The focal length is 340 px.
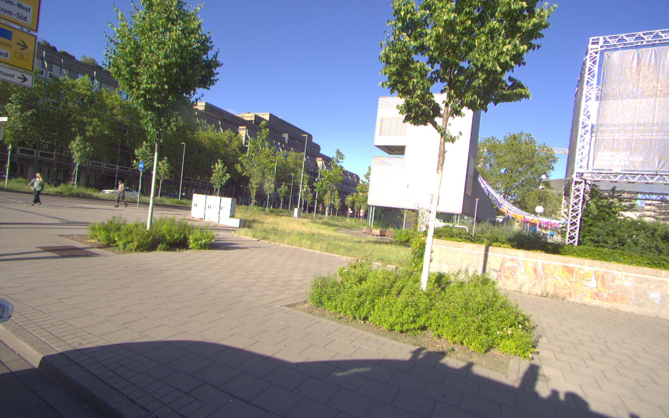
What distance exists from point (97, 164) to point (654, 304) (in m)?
76.0

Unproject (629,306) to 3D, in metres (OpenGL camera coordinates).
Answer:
(5.95, -1.72, -6.96)

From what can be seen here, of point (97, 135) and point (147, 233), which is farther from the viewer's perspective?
point (97, 135)

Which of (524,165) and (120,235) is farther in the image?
(524,165)

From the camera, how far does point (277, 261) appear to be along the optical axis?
8176 mm

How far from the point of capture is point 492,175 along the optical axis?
75175 millimetres

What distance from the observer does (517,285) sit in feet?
26.1

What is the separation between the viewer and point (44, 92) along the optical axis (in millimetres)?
47295

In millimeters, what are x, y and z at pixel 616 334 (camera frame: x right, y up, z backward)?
(4342, -1729, -5312)

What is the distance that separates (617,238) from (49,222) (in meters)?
20.1

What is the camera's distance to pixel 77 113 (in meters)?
49.3

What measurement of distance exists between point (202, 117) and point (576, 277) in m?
9.82

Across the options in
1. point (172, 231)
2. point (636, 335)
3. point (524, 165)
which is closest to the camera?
point (636, 335)

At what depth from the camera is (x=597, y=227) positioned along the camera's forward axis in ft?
45.8

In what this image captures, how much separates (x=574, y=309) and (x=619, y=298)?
1191 mm

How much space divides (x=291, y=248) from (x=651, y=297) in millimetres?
8695

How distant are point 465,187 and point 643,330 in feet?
89.8

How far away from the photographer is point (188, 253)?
809 centimetres

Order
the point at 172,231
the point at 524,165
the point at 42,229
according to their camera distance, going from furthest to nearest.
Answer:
1. the point at 524,165
2. the point at 42,229
3. the point at 172,231

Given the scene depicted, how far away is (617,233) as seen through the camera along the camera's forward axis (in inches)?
506

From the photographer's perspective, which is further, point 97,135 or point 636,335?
point 97,135

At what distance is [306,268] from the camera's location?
7.83 meters

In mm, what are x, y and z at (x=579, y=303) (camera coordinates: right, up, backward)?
(5204, -1740, -7340)
